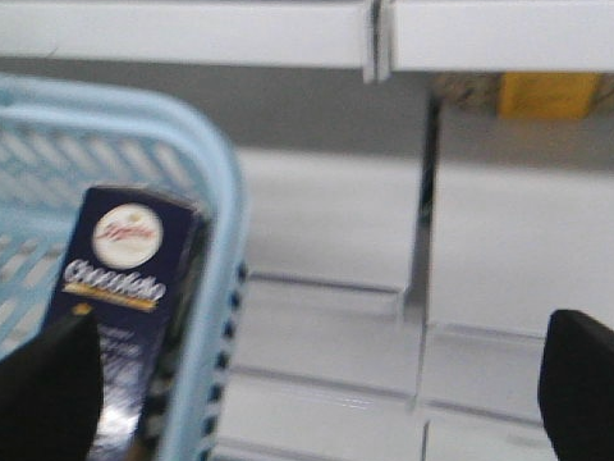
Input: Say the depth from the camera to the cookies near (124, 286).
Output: 9.0 in
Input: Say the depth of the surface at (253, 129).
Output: 25.0 in
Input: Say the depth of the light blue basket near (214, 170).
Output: 10.0 in
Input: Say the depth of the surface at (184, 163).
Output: 10.9 in
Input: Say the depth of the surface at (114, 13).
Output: 11.2 in
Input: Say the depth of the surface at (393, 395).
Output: 23.1 in
